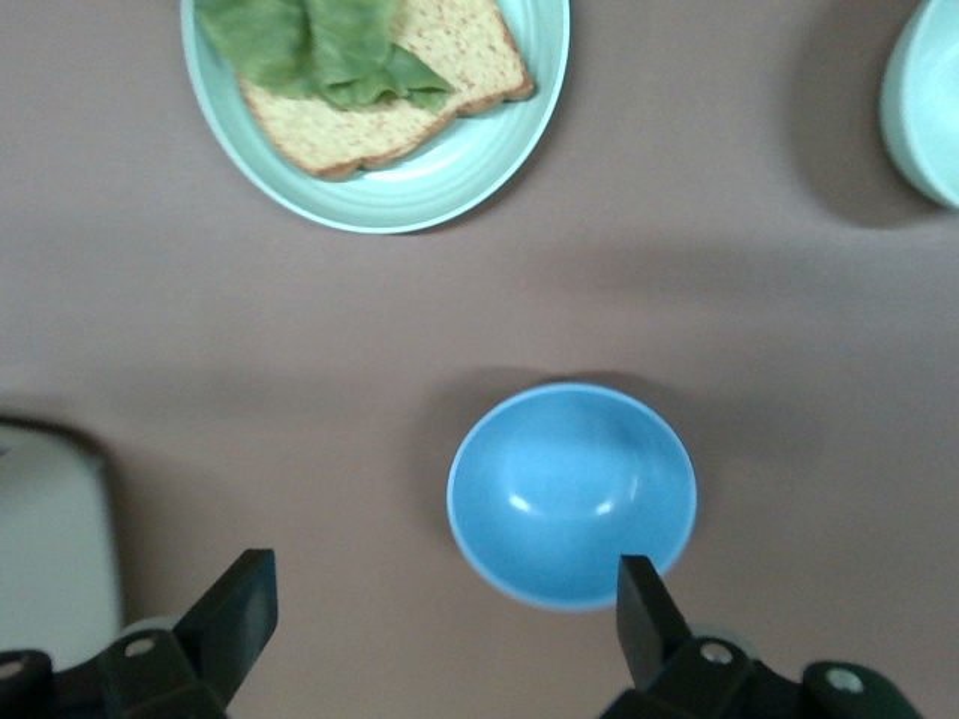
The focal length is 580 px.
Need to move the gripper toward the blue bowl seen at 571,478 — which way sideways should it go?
Right.
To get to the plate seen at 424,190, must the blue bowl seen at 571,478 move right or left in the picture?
Left.
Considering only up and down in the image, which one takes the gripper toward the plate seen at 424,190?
Up.
